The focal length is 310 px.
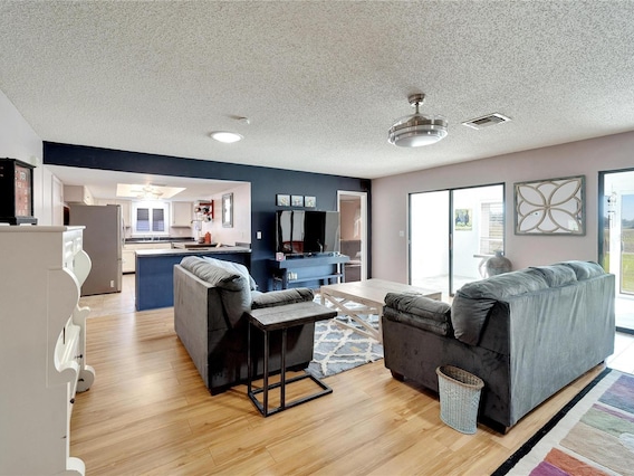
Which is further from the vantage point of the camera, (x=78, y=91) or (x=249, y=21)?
(x=78, y=91)

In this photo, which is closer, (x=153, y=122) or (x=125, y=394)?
(x=125, y=394)

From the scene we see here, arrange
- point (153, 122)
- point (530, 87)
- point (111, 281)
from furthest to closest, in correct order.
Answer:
point (111, 281) > point (153, 122) > point (530, 87)

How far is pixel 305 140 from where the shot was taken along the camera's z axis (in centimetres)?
392

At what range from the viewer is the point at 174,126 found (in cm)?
331

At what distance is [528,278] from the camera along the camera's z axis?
7.23ft

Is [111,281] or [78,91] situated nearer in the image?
[78,91]

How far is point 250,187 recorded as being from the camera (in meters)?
5.54

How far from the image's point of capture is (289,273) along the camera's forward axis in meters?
5.70

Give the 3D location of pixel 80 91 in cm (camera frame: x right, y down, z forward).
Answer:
(-190, -118, 239)

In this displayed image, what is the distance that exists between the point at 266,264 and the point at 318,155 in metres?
2.24

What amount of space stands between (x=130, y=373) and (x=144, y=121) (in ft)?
8.09

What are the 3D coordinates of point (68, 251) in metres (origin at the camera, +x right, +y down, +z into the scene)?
(-1.31, 0.07, 1.57)

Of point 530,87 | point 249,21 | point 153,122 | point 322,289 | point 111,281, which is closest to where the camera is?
point 249,21

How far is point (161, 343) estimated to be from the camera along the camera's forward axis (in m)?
3.38

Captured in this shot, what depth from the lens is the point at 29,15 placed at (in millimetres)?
1504

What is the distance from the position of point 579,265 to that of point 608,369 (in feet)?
3.44

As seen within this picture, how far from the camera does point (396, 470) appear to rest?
1685 mm

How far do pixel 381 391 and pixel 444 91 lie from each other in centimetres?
244

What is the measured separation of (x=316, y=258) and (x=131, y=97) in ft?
13.2

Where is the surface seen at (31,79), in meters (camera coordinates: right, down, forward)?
(-2.10, -1.16, 2.17)

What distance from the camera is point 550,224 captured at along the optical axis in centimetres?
441

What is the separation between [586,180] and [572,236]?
0.72m
